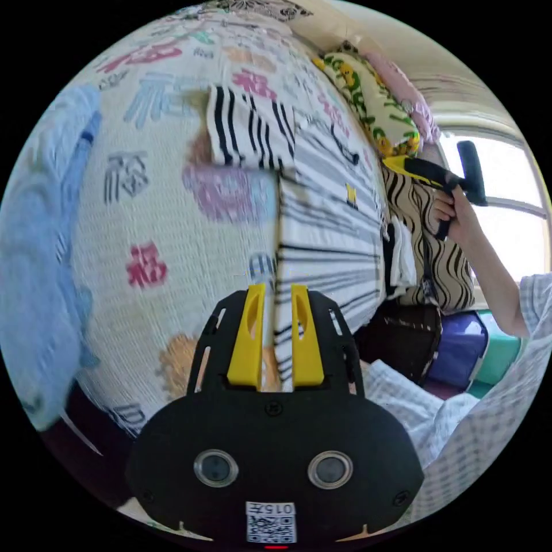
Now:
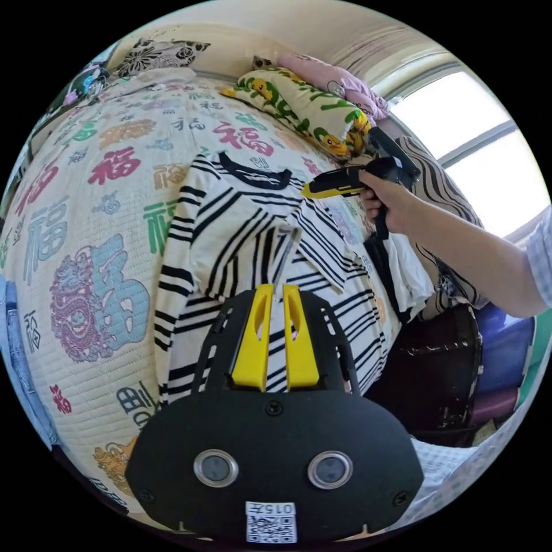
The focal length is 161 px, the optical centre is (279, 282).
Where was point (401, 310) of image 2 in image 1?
[391, 284]
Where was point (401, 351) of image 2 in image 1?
[379, 316]
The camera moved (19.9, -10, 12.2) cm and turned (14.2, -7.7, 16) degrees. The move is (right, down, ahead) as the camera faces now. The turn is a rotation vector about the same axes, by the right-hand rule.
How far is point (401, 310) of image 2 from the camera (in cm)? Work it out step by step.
Match in image 1: (391, 284)
Lens distortion: too large to triangulate
Depth by eye ≈ 46.5 cm
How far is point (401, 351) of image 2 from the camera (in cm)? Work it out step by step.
Match in image 1: (379, 316)
Lens distortion: too large to triangulate
Depth by eye ≈ 53.4 cm
